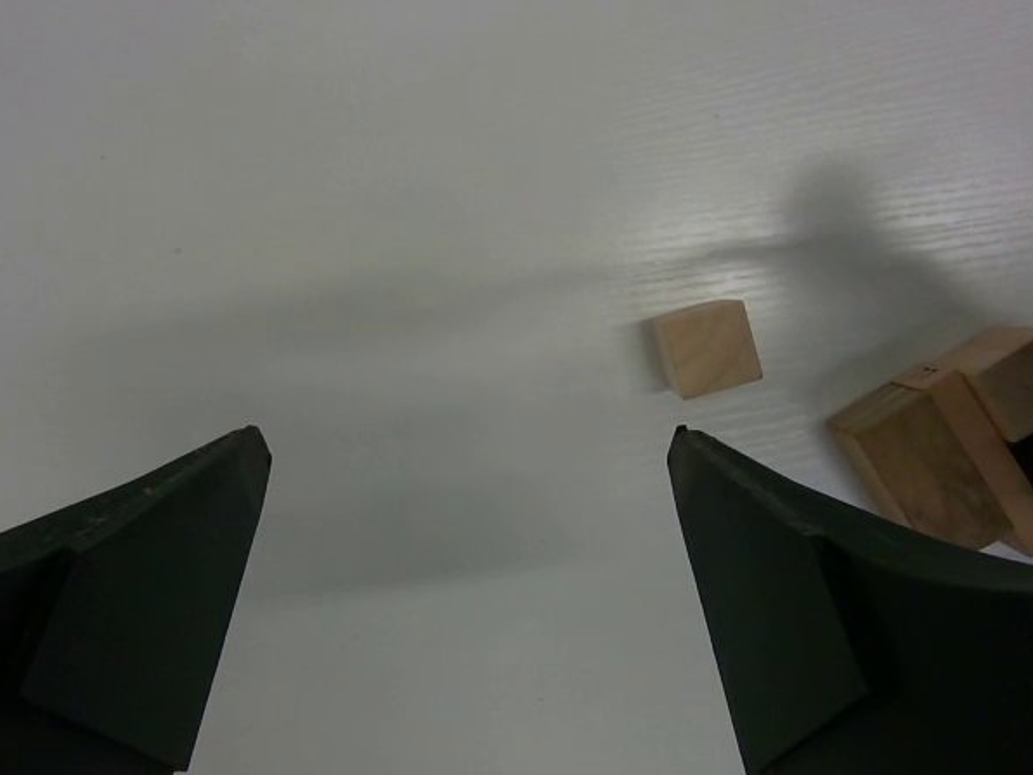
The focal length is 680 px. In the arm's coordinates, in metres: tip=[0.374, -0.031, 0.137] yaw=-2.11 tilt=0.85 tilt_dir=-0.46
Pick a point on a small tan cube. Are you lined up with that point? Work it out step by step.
Small tan cube: at (706, 342)
Going straight down, the gripper lands at: (508, 396)
Offset right in the image: about 0.073 m
Offset up in the image: about 0.022 m
Image right, in the arm's axes = (cos(yaw), sin(yaw)) = (cos(-2.11), sin(-2.11)) = (-0.513, -0.858)
Image up, in the arm's axes = (-sin(yaw), cos(yaw)) = (0.858, -0.513)
Move = offset right * image right + offset up * image up = 0.073 * (-0.513, -0.858) + 0.022 * (0.858, -0.513) = (-0.019, -0.074) m
Target = tip + move = (0.374, -0.031) + (-0.019, -0.074) = (0.355, -0.105) m
Length of the move = sqrt((-0.019)^2 + (-0.074)^2) = 0.076 m
Lined up (within 0.02 m)? 0.076 >= 0.02, so no
